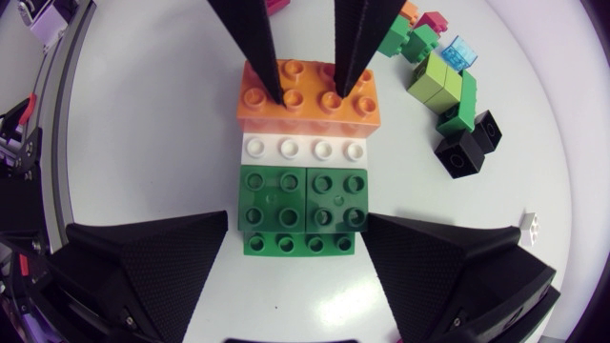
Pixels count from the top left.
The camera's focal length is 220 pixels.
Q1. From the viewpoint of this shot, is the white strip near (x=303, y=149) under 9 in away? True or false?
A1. True.

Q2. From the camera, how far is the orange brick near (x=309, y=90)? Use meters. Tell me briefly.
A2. The depth of the orange brick near (x=309, y=90) is 0.090 m.

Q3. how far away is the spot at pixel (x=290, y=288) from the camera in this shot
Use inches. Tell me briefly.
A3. The depth of the spot at pixel (x=290, y=288) is 4.9 in.

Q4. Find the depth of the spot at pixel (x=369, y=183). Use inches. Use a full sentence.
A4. Looking through the camera, the spot at pixel (x=369, y=183) is about 5.7 in away.

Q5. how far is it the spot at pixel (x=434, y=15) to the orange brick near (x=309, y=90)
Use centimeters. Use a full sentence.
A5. The distance of the spot at pixel (x=434, y=15) from the orange brick near (x=309, y=90) is about 20.1 cm.

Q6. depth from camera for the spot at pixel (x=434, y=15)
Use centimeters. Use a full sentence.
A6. Along the camera's viewing axis, the spot at pixel (x=434, y=15) is 15.8 cm out.

